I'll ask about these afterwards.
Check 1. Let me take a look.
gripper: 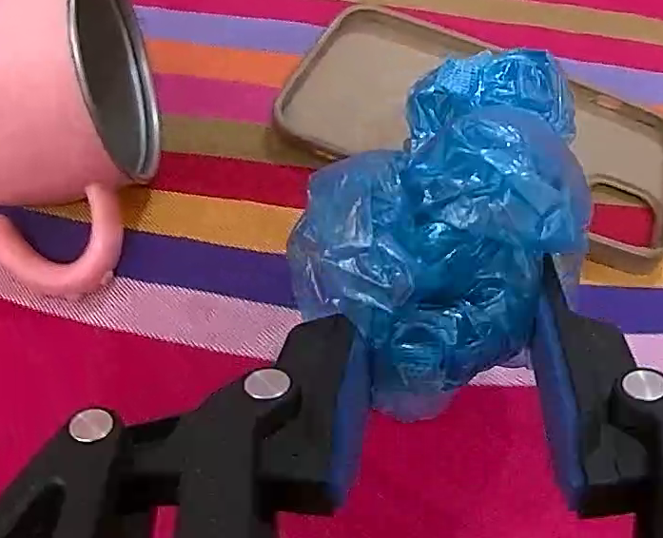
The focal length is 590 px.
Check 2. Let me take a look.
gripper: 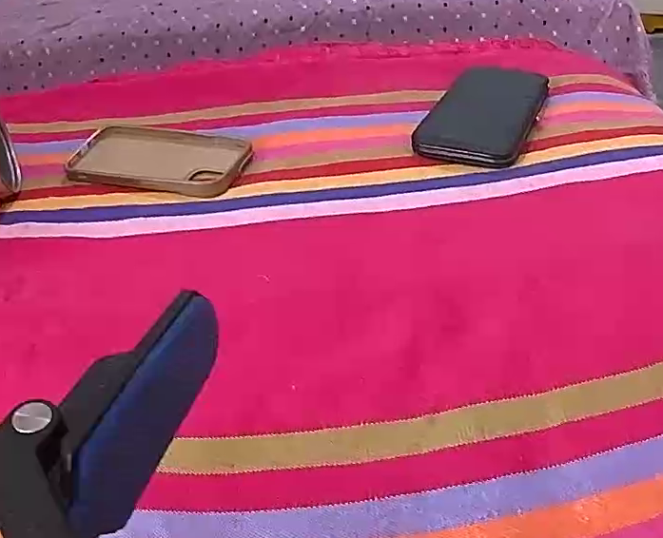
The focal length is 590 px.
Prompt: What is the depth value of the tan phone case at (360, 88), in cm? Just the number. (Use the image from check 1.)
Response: 21

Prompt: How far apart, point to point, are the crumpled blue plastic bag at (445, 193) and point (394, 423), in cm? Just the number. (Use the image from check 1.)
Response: 8

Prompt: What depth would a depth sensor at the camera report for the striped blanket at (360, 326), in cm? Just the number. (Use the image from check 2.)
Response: 28

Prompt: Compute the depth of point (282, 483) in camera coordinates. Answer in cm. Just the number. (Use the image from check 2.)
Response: 22

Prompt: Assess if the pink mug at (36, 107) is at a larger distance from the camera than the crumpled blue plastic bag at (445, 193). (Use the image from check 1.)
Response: yep

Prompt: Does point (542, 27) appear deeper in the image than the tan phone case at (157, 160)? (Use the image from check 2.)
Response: yep

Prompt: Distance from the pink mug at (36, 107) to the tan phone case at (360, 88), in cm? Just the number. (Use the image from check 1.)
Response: 12

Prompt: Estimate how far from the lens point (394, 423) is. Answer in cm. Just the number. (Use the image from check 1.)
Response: 16

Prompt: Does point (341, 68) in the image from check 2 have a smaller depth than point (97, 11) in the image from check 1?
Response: nope

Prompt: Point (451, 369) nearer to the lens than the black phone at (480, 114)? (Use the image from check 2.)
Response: yep

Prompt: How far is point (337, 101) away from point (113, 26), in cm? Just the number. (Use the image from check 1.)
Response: 9

